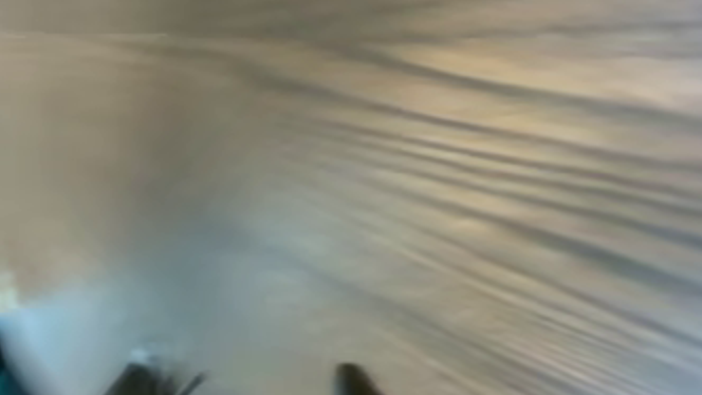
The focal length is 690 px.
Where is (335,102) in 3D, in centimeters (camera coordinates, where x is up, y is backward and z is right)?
(2.8, -20.2, -0.5)

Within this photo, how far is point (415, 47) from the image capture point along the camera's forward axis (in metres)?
0.170

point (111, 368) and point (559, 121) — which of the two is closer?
point (559, 121)

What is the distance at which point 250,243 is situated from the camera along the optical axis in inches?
10.69

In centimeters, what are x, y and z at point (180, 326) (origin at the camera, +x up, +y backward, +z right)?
(-6.8, -36.2, -9.1)

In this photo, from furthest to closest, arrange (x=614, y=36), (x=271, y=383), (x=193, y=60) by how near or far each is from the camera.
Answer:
(x=271, y=383) → (x=193, y=60) → (x=614, y=36)

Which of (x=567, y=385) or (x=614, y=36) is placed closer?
(x=614, y=36)

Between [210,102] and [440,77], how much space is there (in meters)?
0.124

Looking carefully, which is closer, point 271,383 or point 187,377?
point 271,383

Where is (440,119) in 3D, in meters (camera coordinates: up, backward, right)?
(0.019, -0.171, 0.021)

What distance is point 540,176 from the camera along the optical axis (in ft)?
0.504

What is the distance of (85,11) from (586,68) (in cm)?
29.4

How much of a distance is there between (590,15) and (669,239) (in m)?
0.044

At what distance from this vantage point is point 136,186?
35.9 centimetres

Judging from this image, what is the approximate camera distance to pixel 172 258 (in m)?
0.344

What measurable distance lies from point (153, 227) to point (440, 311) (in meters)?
0.206

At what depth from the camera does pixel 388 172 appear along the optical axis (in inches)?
7.60

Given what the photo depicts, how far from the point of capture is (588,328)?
156mm

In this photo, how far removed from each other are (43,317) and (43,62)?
1.153 ft

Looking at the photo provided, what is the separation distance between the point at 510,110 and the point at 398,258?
0.204ft

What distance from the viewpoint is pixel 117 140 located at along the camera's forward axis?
365mm

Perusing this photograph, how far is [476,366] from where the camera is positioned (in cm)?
18.8

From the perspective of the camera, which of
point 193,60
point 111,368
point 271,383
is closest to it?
point 193,60
